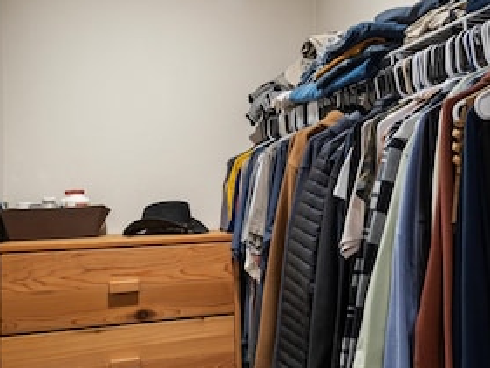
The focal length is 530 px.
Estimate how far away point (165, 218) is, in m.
2.273
